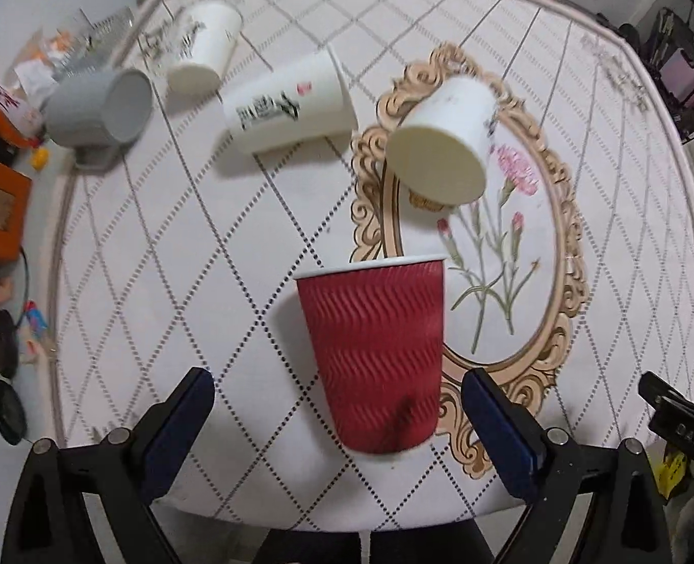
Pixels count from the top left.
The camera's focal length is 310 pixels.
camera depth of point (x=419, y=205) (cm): 23.6
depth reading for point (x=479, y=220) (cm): 23.4
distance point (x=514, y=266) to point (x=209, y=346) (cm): 25.0
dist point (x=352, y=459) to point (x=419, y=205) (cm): 20.2
